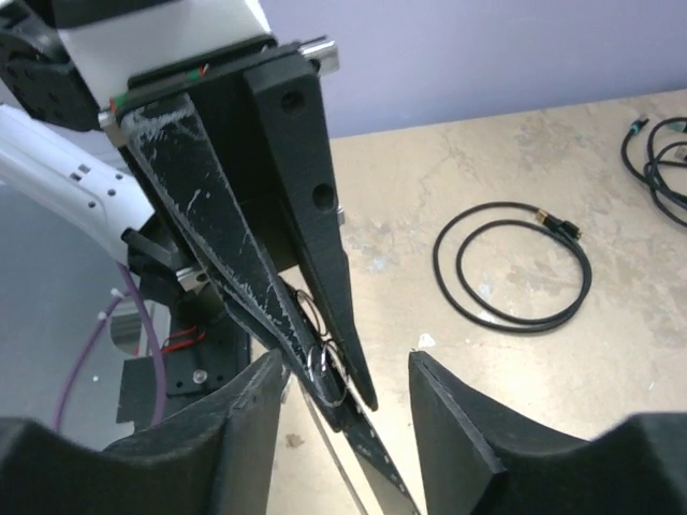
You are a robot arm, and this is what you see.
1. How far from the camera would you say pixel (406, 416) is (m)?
0.431
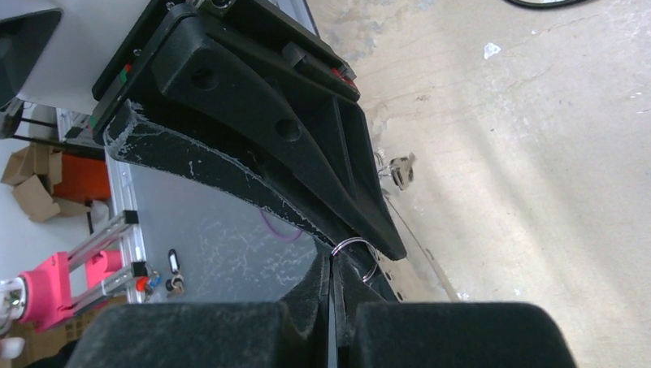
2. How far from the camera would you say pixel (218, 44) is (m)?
0.101
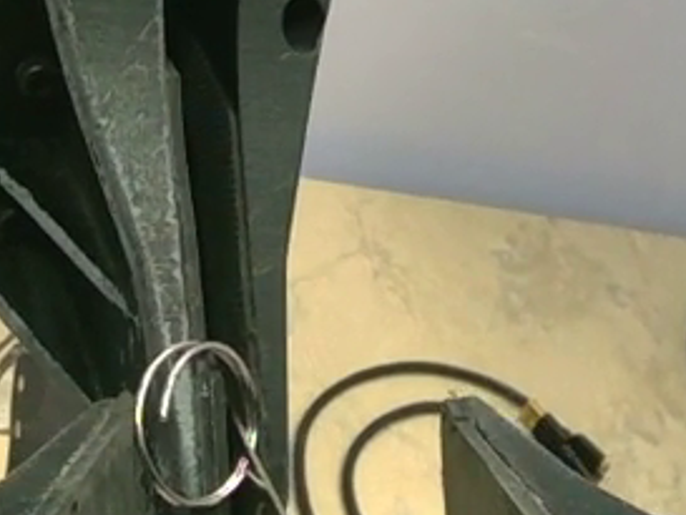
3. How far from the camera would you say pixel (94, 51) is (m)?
0.155
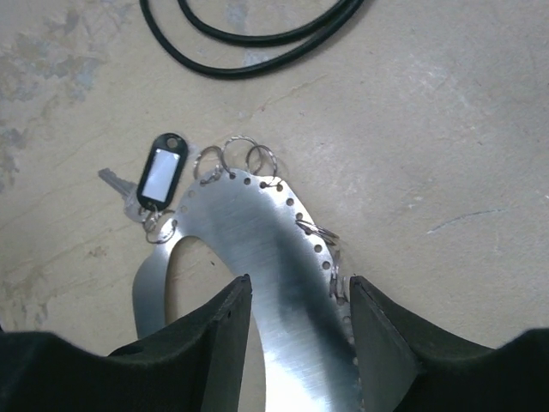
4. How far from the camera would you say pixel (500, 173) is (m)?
0.164
